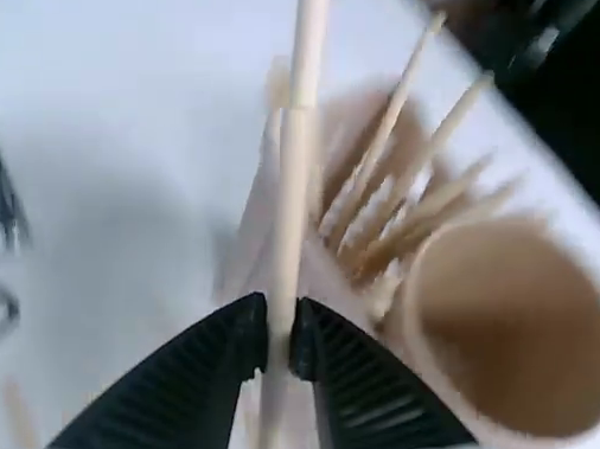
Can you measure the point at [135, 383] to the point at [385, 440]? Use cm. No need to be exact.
5 cm
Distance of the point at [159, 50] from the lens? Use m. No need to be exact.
0.40 m
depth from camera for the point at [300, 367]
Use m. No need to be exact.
0.12 m
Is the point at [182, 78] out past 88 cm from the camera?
no
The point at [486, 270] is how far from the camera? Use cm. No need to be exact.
26 cm
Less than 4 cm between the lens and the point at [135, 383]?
no
